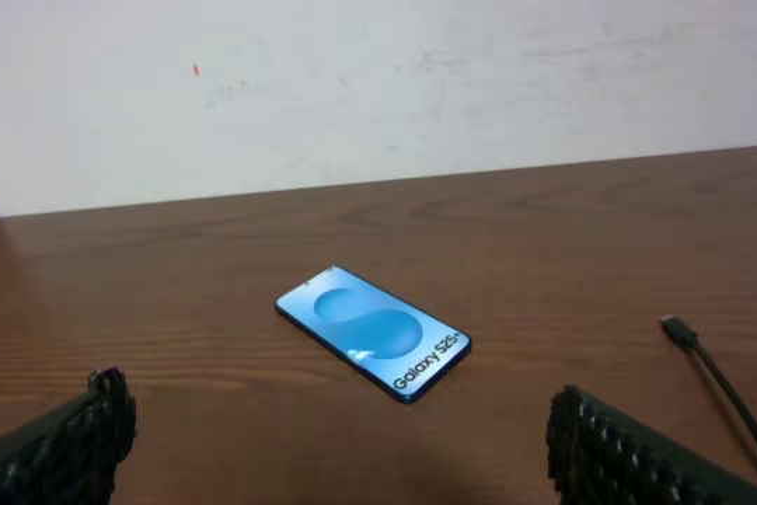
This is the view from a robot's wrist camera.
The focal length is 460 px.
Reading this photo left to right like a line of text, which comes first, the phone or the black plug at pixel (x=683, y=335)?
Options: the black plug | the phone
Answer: the phone
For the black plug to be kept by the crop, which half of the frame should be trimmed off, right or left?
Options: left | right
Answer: left
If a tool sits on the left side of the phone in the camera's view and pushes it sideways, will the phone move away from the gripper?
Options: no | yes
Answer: yes
